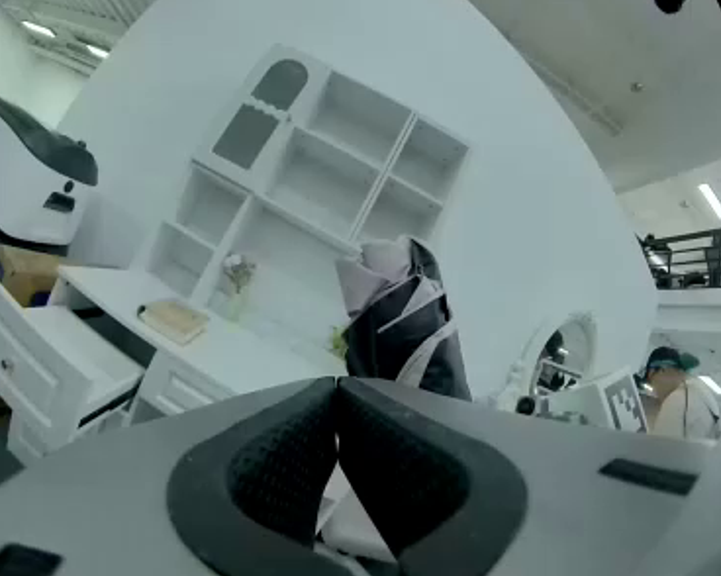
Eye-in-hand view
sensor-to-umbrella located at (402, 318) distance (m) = 0.19
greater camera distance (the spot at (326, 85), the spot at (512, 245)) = spot at (512, 245)
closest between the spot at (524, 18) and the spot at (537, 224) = spot at (537, 224)
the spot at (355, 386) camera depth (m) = 0.11
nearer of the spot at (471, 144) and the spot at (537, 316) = spot at (471, 144)
